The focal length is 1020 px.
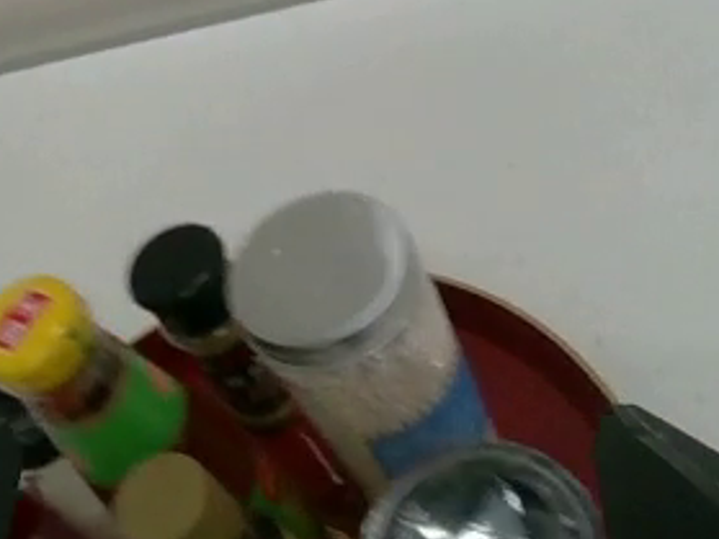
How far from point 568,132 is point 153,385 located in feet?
0.935

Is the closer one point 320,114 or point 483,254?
point 483,254

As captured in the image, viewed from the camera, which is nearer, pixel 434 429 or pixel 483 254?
pixel 434 429

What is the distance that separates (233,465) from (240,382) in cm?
9.2

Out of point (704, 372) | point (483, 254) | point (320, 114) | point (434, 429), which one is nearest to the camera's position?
point (434, 429)

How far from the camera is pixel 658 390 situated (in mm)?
415

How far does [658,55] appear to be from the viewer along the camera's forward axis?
0.523 metres

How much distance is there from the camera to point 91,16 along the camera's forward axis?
2.317 ft

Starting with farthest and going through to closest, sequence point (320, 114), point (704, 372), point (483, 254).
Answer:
point (320, 114), point (483, 254), point (704, 372)

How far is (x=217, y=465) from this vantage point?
328 mm

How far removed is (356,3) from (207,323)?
300 millimetres

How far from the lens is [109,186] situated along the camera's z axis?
595mm

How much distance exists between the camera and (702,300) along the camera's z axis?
0.433 meters

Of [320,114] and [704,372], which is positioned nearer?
[704,372]

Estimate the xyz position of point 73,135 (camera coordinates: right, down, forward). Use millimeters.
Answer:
(-180, -84, 637)

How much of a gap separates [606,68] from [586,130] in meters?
0.043

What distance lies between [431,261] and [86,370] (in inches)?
9.47

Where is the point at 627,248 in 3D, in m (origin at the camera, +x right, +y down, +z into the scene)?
(0.120, -0.009, 0.460)

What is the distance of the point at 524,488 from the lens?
26.3 centimetres

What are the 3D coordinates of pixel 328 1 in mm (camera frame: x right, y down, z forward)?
(-19, -165, 633)

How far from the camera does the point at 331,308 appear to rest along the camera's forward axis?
0.296 meters

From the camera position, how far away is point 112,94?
2.128ft

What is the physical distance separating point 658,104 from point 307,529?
273 millimetres
